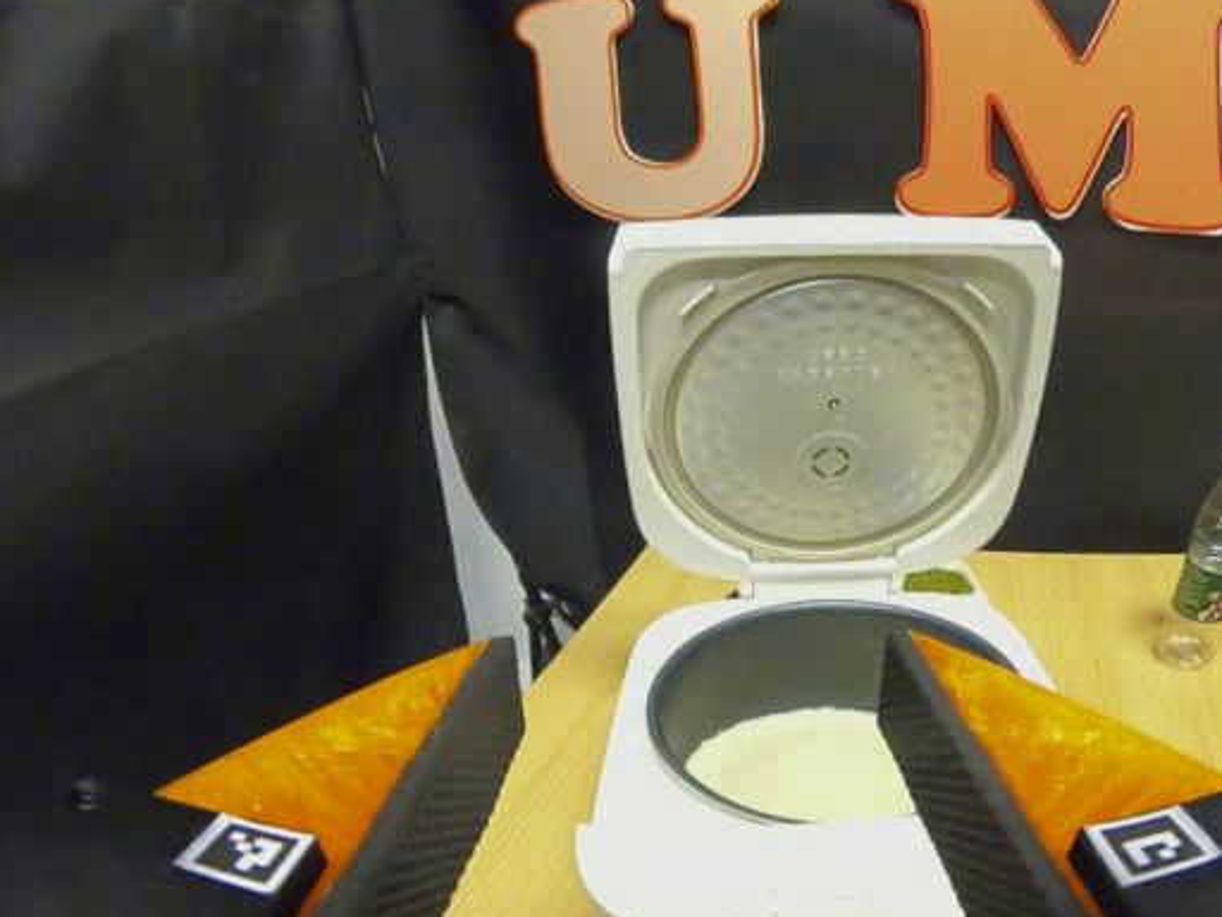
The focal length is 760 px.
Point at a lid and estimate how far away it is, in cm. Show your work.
Location: (826, 337)
Endpoints: (620, 400), (1040, 393)
Apparent span = √((1040 - 620)² + (400 - 393)²) = 420 px
Real span ≈ 23.8 cm
Distance = focal length · real span / apparent span = 760 · 23.8 / 420 = 43.1 cm
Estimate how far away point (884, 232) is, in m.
0.37
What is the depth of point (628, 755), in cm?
33.6
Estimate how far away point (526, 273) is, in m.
1.02
